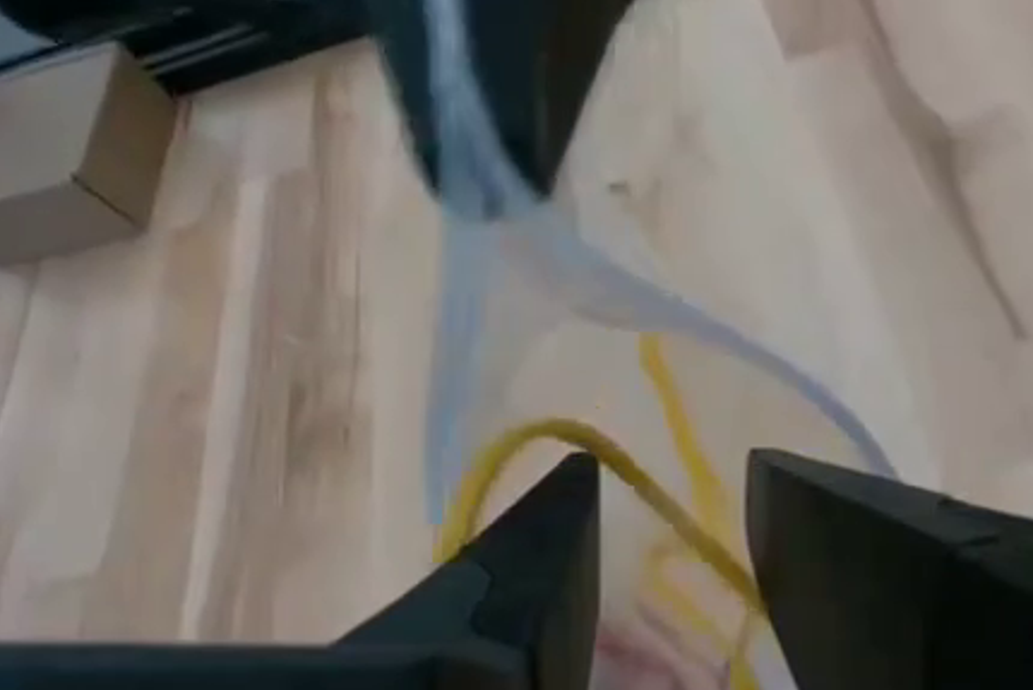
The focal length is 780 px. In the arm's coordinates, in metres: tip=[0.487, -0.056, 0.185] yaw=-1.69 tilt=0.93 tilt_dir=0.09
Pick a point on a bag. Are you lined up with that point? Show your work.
Bag: pixel (582, 361)
Going straight down, the gripper lands at: (778, 674)
Offset right in the picture ≈ -0.066 m
Offset up in the picture ≈ 0.126 m
Picture right, in the arm's axes = (cos(yaw), sin(yaw)) = (cos(-1.69), sin(-1.69)) = (-0.119, -0.993)
Picture up, in the arm's axes = (-sin(yaw), cos(yaw)) = (0.993, -0.119)
Move = offset right × picture right + offset up × picture up = -0.066 × (-0.119, -0.993) + 0.126 × (0.993, -0.119) = (0.133, 0.051) m
Goal = tip + move = (0.487, -0.056) + (0.133, 0.051) = (0.620, -0.005) m
Distance to move = √(0.133² + 0.051²) = 0.142 m
Lined up (within 0.02 m)? 0.142 ≥ 0.02, so no
